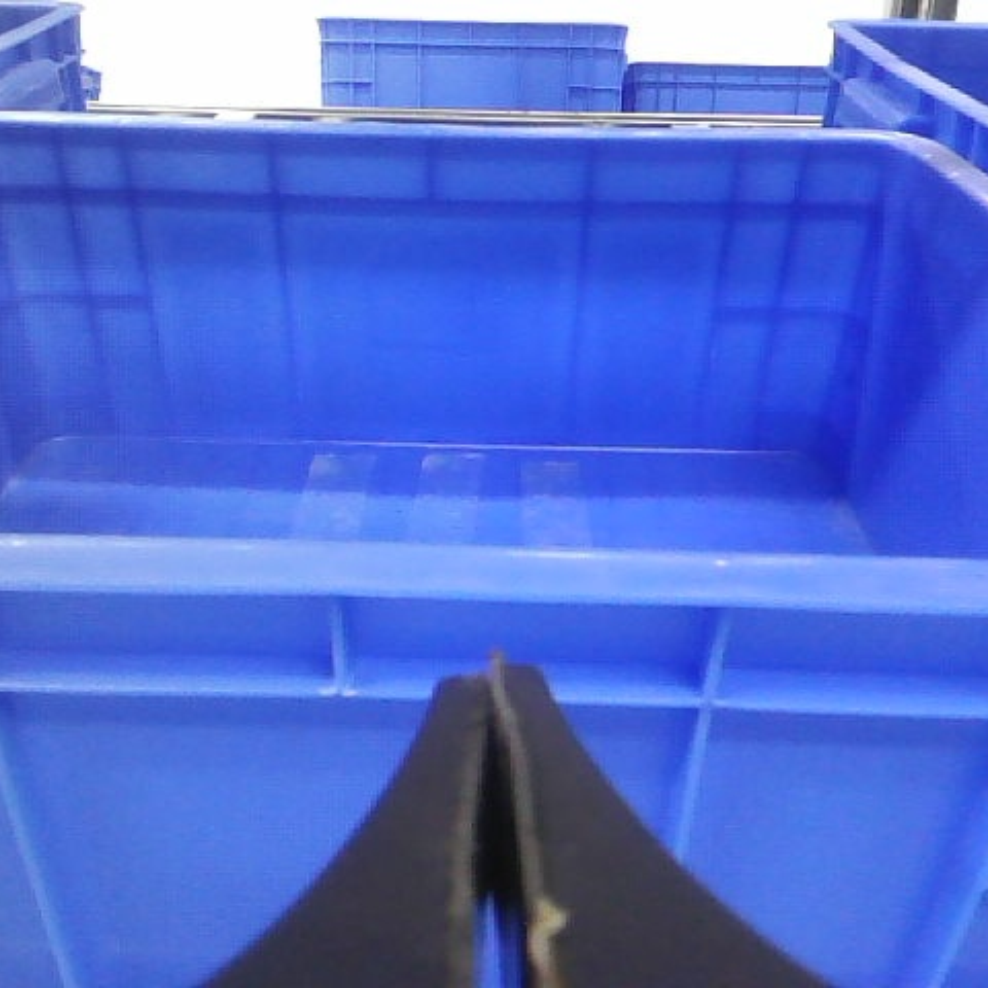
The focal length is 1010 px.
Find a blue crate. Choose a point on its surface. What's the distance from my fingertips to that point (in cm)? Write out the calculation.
Where the fingertips would meet: at (497, 748), depth ≈ 11.7 cm
Blue crate: at (379, 62), depth ≈ 141.5 cm
Ahead = object depth - fingertip depth = 141.5 - 11.7 = 129.8 cm
Right of the fingertips ≈ -13.0 cm
Down from the fingertips ≈ -59.8 cm
Straight-line distance = √(ahead² + right² + down²) = √(129.8² + (-13.0)² + (-59.8)²) = 143.5 cm
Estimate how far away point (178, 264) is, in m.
0.47
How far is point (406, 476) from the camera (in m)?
0.49
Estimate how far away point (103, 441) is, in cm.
51.4
